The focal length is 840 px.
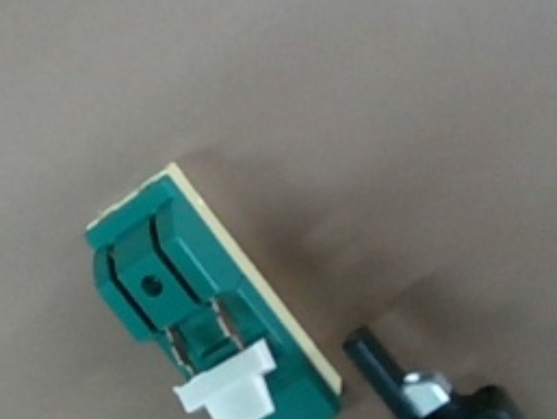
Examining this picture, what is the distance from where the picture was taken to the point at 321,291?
35.3 cm

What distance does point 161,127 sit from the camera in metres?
0.337

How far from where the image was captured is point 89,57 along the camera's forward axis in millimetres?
331

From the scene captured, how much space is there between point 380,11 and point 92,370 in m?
0.197

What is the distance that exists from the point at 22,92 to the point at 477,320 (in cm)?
20.6

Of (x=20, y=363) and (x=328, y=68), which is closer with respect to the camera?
(x=328, y=68)

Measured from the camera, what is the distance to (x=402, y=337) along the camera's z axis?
14.00 inches

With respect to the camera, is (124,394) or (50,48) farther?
(124,394)

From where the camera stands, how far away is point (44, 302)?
36.6cm

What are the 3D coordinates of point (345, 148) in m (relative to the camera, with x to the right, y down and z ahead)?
(0.025, -0.024, 0.334)

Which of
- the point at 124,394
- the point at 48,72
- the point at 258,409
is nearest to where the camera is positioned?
the point at 258,409

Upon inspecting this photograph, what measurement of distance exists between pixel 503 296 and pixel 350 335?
64mm

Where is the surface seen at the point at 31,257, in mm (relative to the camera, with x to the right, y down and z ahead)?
(-109, 21, 359)

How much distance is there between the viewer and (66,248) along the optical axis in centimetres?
35.7

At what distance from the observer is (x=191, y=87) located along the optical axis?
33.2 cm

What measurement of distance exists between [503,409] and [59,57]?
213mm

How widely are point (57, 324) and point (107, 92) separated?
0.356ft

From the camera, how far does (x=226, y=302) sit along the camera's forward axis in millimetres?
328

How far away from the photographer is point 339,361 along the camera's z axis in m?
0.361

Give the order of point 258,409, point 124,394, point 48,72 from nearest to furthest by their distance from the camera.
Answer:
point 258,409, point 48,72, point 124,394

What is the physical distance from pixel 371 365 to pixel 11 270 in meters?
0.159

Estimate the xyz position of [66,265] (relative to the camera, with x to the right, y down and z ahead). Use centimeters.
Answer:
(-9.3, 2.5, 35.9)

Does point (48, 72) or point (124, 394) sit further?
point (124, 394)
